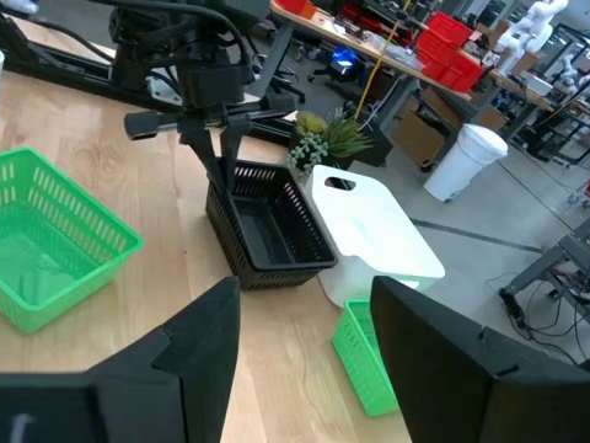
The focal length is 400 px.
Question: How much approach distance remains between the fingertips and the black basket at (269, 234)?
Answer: Roughly 0.374 metres

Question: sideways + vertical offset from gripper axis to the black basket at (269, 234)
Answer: Left: 0.007 metres, then down: 0.134 metres

